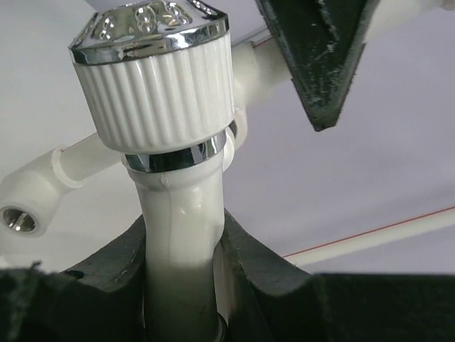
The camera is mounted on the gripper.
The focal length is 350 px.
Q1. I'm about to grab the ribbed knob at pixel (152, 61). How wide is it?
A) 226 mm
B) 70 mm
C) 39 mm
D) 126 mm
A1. C

